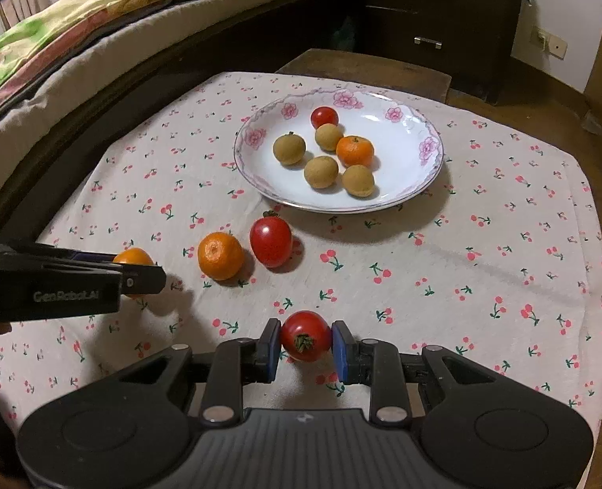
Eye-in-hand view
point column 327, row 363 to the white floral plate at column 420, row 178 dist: 16 centimeters.
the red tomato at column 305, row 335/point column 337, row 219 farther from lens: Point column 337, row 219.
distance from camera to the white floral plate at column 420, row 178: 22 centimeters.
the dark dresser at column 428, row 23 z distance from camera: 69 centimeters.
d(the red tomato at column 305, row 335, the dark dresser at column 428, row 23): 103 centimeters.
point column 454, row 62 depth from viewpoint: 76 centimeters.
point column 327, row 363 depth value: 18 centimeters.
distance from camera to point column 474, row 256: 20 centimeters.
